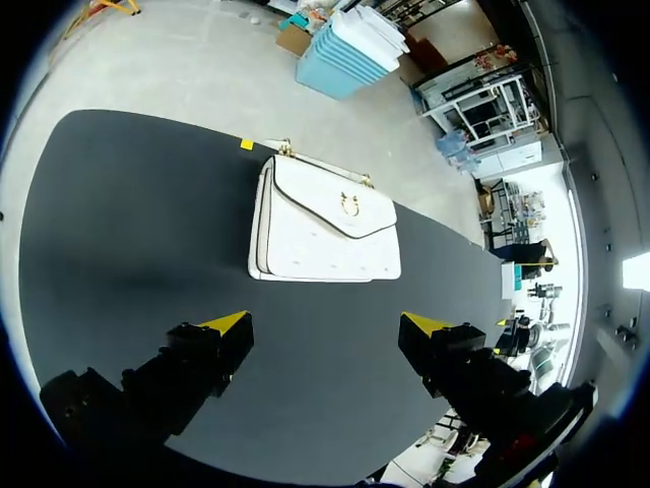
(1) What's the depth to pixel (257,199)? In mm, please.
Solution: Estimated at 236mm.
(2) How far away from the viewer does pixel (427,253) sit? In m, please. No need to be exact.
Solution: Around 0.48m.
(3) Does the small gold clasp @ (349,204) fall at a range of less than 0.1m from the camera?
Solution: Nope
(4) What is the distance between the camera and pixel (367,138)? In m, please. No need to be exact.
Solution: That's 1.75m.
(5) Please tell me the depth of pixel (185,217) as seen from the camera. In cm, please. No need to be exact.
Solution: 20cm, roughly.
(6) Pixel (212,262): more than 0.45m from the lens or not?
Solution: Nope
